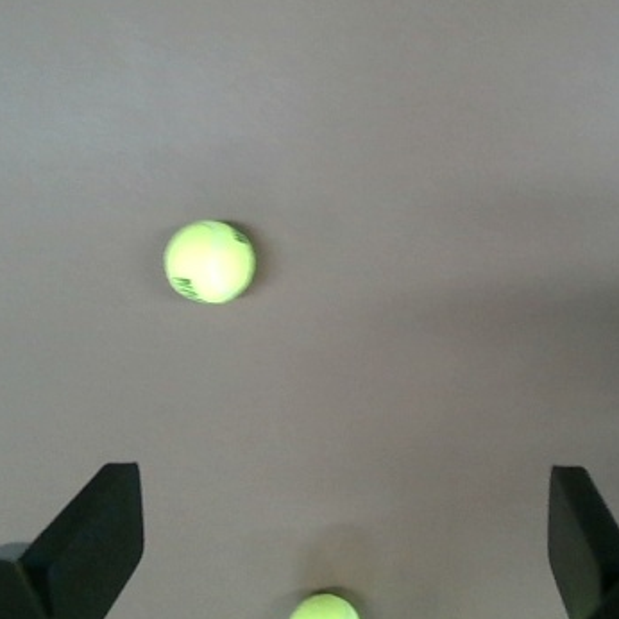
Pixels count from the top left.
- Tell me the horizontal and vertical moves to align the end effector with the yellow-green tennis ball at (210, 258). Give it in centimetres. Round it.
- 13 cm to the left, 2 cm up
- What distance along the pointing axis separates the jaws from the yellow-green tennis ball at (210, 258) (centimetres)? Round it.
- around 39 cm
